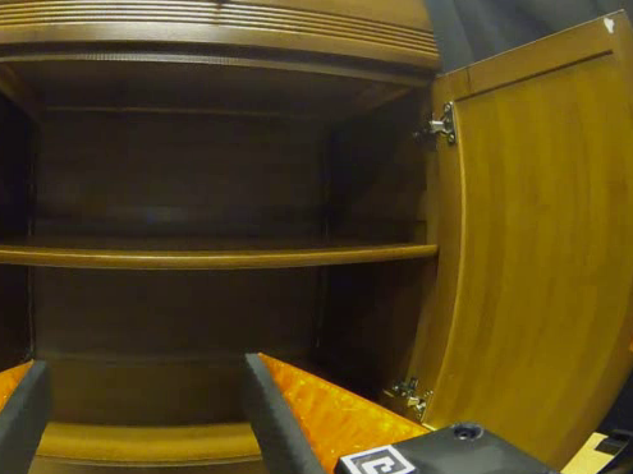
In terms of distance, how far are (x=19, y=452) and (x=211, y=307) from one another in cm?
72.4

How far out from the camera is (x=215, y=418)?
2.016 feet

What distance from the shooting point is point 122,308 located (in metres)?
0.72

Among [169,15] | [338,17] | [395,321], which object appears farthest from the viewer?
[395,321]

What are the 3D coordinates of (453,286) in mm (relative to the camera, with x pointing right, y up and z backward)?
(171, -71, -480)

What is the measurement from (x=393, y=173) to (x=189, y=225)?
39.7 centimetres

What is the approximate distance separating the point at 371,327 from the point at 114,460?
17.76 inches

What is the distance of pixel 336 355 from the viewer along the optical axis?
2.638 ft

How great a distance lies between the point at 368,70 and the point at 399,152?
166 mm

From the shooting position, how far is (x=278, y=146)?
2.616ft

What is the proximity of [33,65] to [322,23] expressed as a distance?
343mm

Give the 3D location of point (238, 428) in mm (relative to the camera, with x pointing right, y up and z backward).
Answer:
(-85, -328, -553)

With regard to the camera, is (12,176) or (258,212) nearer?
(12,176)

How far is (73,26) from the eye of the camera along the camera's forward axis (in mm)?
309

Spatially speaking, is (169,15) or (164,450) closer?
(169,15)

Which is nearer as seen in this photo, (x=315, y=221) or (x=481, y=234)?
(x=481, y=234)

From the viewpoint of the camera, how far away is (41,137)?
1.977ft

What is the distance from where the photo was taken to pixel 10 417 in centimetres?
8.6

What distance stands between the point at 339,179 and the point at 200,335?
44.7 centimetres

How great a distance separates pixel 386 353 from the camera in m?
0.63

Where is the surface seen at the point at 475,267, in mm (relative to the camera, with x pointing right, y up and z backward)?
(188, -44, -451)

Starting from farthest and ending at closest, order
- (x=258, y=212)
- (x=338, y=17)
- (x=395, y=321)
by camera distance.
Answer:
(x=258, y=212) → (x=395, y=321) → (x=338, y=17)

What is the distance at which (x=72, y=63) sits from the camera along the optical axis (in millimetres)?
336
